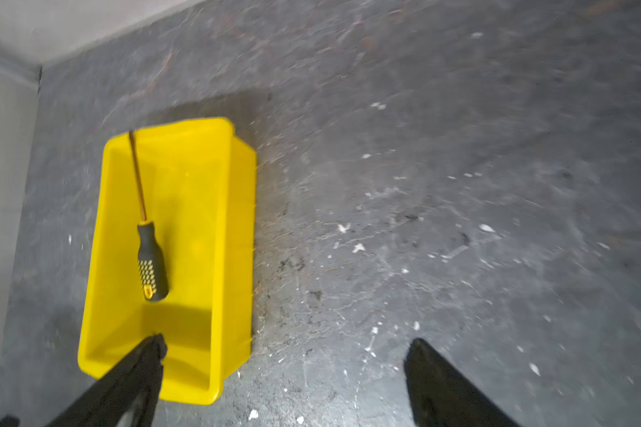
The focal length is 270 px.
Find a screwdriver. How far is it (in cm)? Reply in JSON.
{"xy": [151, 255], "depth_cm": 33.7}
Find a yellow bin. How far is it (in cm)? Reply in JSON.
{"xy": [197, 163], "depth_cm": 35.8}
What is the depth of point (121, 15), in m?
0.467
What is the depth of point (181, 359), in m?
0.316
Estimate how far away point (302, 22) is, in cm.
35.7
